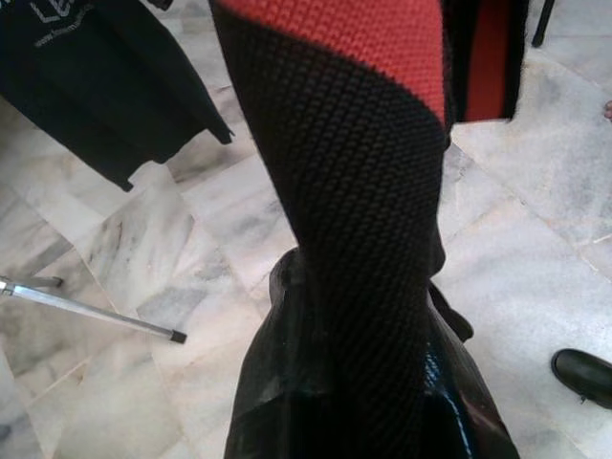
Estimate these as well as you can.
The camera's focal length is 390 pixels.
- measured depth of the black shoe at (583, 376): 25.1 in
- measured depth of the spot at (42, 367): 38.8 in
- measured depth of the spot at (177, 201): 41.9 in
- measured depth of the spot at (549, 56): 37.2 in
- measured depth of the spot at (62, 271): 42.8 in
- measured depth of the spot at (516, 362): 27.2 in
